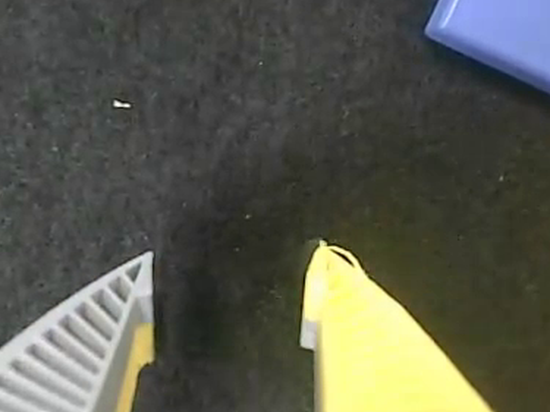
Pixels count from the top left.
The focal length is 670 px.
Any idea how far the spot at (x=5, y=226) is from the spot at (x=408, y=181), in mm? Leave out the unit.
82
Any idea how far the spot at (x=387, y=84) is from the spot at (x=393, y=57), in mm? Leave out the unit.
5
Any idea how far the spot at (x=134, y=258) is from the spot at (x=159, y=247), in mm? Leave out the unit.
6
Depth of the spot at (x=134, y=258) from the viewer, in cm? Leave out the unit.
13.4
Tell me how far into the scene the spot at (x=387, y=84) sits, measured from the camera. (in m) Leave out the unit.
0.136
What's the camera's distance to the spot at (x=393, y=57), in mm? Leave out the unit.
136
